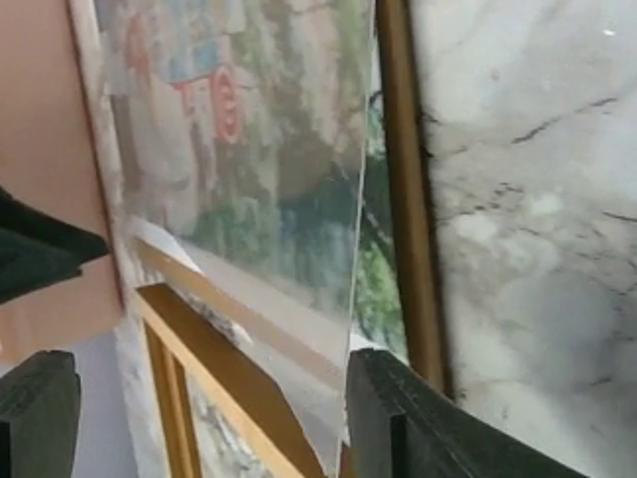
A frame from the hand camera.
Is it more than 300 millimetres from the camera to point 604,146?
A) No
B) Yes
A
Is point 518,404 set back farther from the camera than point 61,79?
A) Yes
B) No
B
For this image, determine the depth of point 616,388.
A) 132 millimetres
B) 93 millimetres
A
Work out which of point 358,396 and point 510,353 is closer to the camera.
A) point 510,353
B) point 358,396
B
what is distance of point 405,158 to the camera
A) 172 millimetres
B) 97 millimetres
A
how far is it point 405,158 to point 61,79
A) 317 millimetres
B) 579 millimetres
B
